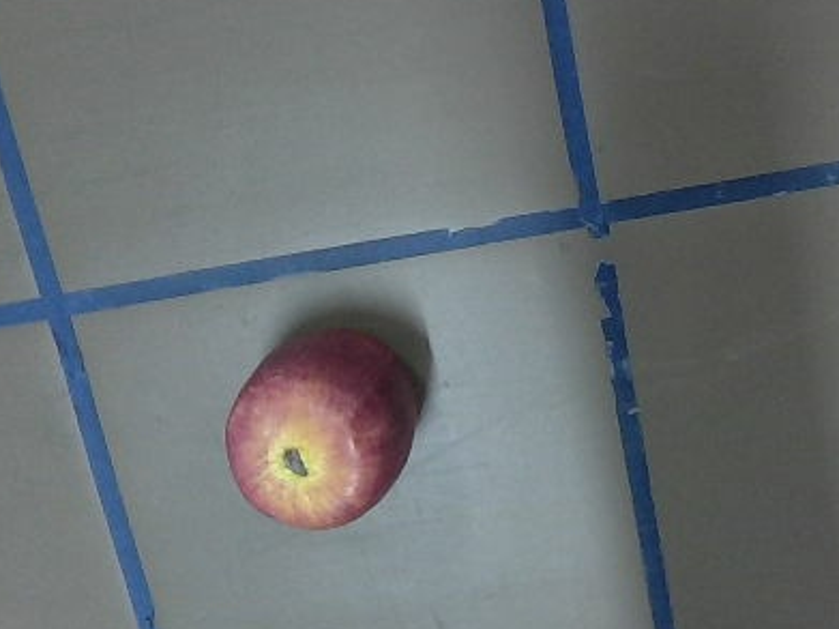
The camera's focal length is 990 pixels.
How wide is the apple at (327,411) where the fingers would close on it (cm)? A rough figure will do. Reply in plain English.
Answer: The estimated width of the apple at (327,411) is 7 centimetres.
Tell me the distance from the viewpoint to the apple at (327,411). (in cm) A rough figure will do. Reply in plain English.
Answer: The depth of the apple at (327,411) is 38 centimetres.
